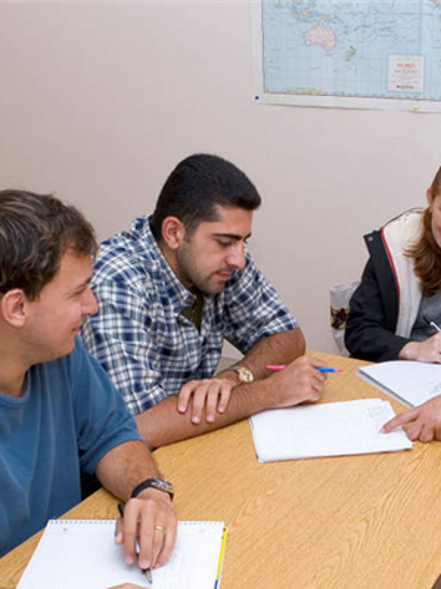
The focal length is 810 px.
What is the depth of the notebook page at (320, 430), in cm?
167.9
